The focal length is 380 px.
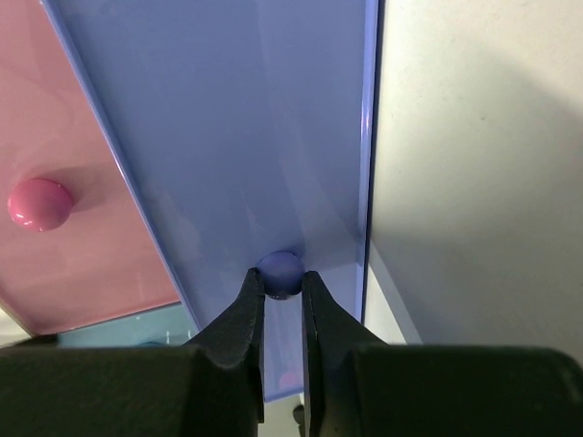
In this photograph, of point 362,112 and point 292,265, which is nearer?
point 362,112

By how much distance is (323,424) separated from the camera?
0.215ft

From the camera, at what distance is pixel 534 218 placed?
6.2 centimetres

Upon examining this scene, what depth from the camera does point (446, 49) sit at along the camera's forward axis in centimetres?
7.6

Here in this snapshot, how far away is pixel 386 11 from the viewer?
0.095 metres

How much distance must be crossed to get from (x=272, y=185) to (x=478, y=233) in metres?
0.067

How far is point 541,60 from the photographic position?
55 millimetres

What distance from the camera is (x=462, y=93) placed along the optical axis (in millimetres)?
74

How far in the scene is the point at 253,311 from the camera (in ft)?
0.324

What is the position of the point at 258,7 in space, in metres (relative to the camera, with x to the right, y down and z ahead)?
(-0.008, -0.052, 0.092)

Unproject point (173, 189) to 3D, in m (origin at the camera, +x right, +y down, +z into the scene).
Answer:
(-0.037, -0.009, 0.118)

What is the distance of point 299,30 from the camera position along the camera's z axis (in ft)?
0.321

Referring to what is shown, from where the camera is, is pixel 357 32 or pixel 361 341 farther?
pixel 357 32

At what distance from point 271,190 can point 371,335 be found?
62 mm

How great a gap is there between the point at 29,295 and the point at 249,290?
0.107 metres

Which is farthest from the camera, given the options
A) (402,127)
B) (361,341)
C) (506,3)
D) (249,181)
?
(249,181)

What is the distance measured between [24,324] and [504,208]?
19.7 cm

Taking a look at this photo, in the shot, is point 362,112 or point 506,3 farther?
point 362,112

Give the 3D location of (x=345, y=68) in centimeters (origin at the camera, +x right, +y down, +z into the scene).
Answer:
(1.5, -4.2, 10.7)

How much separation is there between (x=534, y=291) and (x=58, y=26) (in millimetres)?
112

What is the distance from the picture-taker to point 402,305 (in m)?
0.130

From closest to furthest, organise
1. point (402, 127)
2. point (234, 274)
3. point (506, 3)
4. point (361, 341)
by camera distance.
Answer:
point (506, 3) < point (361, 341) < point (402, 127) < point (234, 274)
